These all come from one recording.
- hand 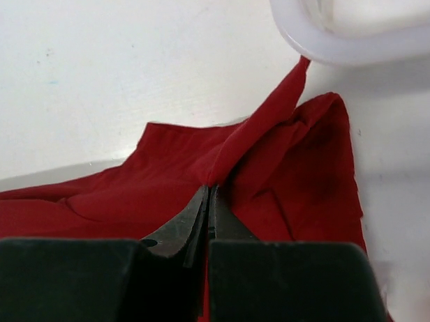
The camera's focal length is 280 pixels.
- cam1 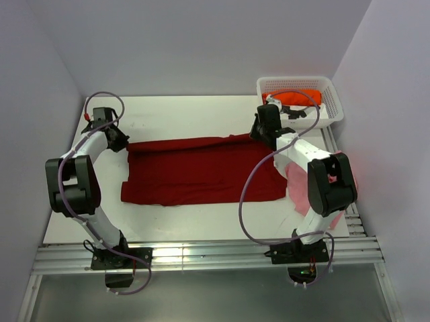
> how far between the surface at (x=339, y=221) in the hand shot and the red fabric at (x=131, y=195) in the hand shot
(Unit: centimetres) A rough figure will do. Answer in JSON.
{"result_cm": 17}
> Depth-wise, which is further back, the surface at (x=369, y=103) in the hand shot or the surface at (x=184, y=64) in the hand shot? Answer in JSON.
{"result": "surface at (x=184, y=64) in the hand shot"}
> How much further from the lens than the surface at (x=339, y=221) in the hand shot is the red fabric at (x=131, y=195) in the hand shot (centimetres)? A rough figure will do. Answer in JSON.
{"result_cm": 3}
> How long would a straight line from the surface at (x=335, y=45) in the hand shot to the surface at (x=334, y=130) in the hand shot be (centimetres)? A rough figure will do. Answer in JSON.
{"result_cm": 9}
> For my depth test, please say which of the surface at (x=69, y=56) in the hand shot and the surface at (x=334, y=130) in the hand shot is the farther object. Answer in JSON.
{"result": "surface at (x=69, y=56) in the hand shot"}
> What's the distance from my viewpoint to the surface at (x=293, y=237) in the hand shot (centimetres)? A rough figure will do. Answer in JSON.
{"result_cm": 21}
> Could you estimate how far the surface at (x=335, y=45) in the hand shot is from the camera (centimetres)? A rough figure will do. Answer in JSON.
{"result_cm": 13}
